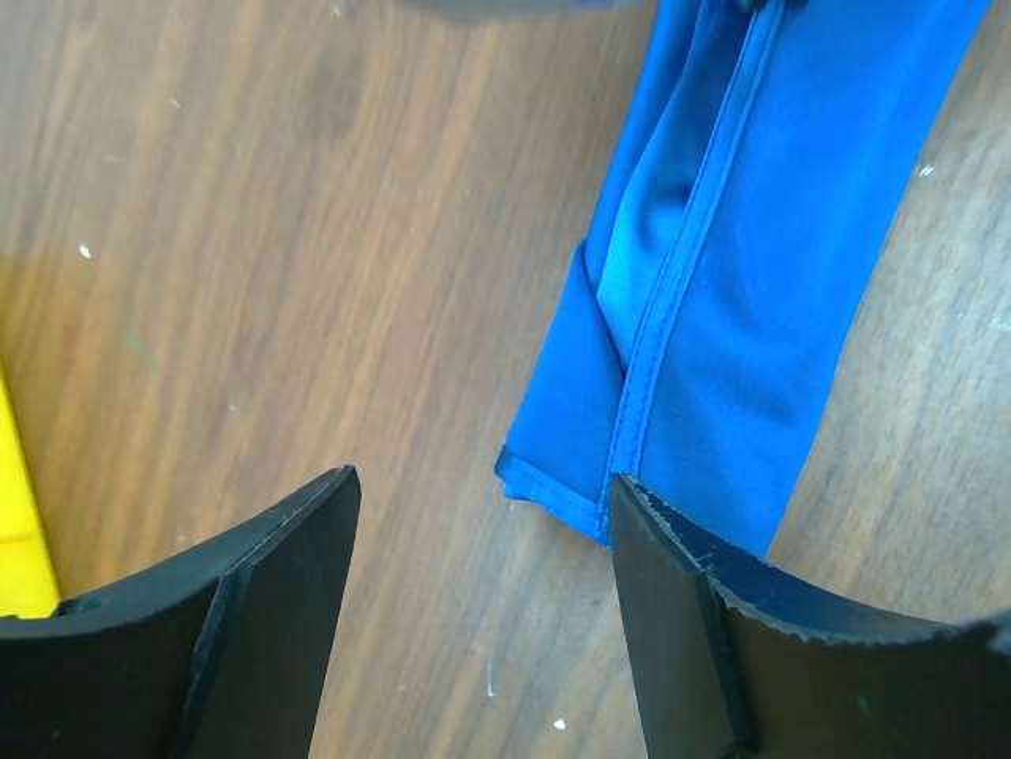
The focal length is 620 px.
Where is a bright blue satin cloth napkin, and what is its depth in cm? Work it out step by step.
Position in the image: (777, 125)
Edge pixels: (601, 196), (858, 298)
Size in the image = sqrt((858 - 601)**2 + (298 - 196)**2) = 277 px
Actual size ~ 7.9 cm
Distance from the camera = focal length * actual size / size in the image = 620 * 7.9 / 277 = 17.7 cm
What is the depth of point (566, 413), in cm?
17.8
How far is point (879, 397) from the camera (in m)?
0.173
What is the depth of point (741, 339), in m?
0.168
